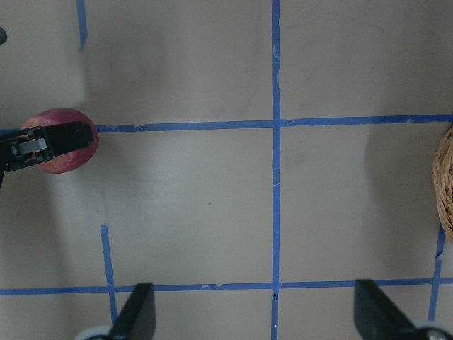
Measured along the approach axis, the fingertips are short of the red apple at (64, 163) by 20.9 cm.
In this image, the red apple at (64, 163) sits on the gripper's left.
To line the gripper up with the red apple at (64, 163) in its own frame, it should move 19.5 cm left and 4.7 cm up.
